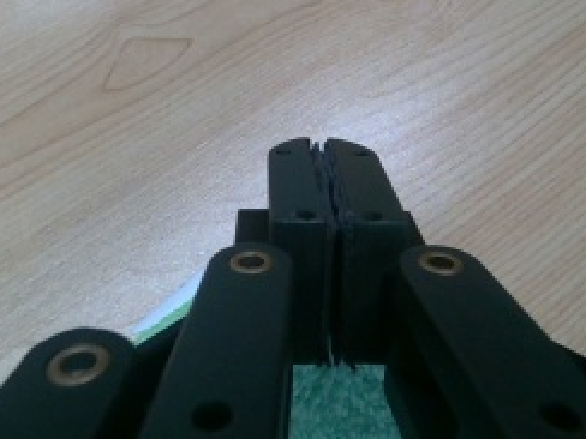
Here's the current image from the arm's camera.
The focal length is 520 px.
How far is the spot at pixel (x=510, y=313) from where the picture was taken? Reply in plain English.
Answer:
Looking through the camera, the spot at pixel (x=510, y=313) is about 0.067 m away.
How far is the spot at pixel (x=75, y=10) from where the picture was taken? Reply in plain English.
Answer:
Looking through the camera, the spot at pixel (x=75, y=10) is about 0.160 m away.
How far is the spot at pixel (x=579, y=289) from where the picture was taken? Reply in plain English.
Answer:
Looking through the camera, the spot at pixel (x=579, y=289) is about 0.150 m away.
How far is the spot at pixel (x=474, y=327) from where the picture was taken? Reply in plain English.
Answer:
Looking through the camera, the spot at pixel (x=474, y=327) is about 0.064 m away.
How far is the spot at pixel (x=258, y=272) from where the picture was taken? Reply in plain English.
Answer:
Looking through the camera, the spot at pixel (x=258, y=272) is about 0.076 m away.
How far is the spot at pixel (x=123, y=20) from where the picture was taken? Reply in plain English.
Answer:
Looking through the camera, the spot at pixel (x=123, y=20) is about 0.161 m away.
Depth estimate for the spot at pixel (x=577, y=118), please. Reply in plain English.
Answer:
Looking through the camera, the spot at pixel (x=577, y=118) is about 0.168 m away.
